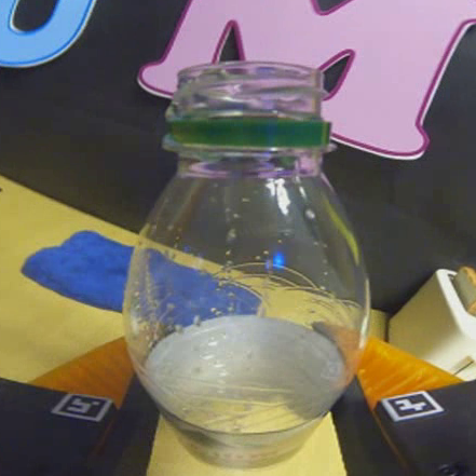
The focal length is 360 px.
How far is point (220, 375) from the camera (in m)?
0.08
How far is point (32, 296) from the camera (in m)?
0.42
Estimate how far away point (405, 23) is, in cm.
32.9
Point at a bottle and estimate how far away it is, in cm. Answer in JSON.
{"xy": [245, 296], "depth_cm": 7.8}
